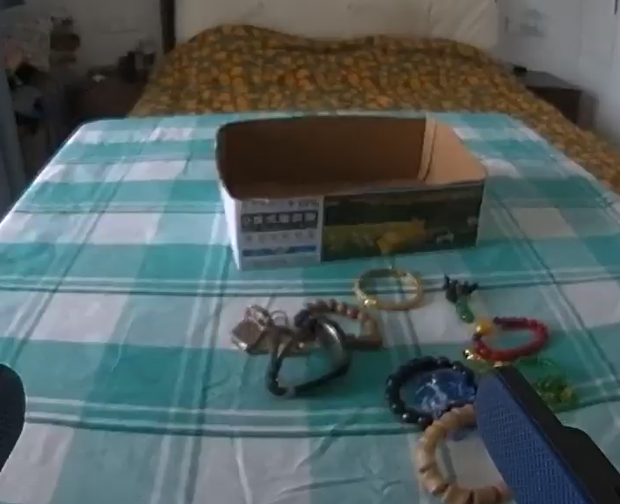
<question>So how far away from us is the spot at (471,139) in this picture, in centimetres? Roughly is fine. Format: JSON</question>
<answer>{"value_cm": 93}</answer>
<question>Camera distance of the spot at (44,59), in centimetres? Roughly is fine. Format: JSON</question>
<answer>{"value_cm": 223}</answer>
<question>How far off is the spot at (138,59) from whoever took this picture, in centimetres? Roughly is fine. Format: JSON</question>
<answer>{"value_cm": 262}</answer>
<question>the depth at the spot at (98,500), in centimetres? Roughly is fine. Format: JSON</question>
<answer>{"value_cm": 31}</answer>
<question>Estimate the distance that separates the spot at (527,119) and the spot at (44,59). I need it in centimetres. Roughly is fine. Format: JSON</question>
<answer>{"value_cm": 218}</answer>
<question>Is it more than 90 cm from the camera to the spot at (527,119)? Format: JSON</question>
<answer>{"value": true}</answer>
